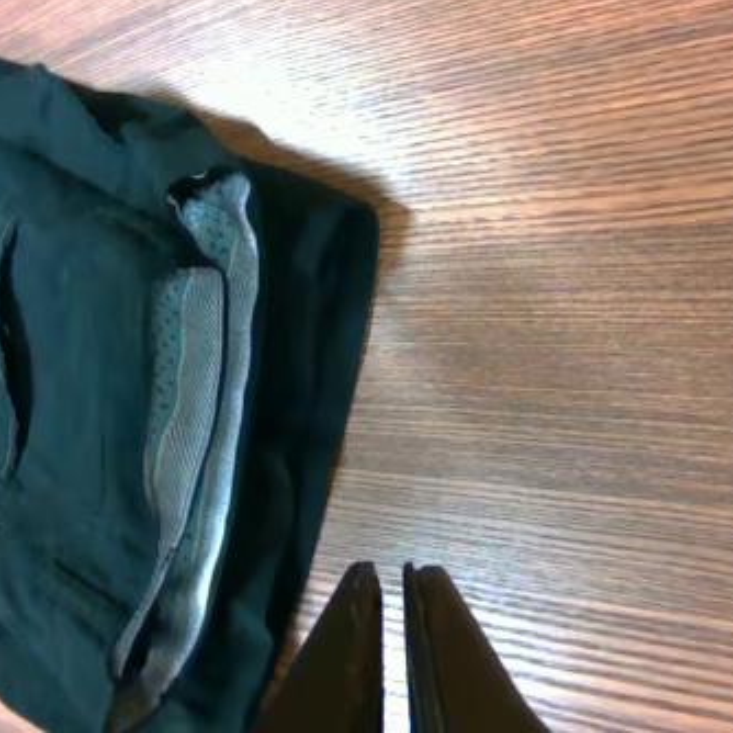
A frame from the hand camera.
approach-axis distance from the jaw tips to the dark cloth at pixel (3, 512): 17.8 cm
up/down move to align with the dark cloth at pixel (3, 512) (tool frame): Down by 12.9 cm
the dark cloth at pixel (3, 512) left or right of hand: Left
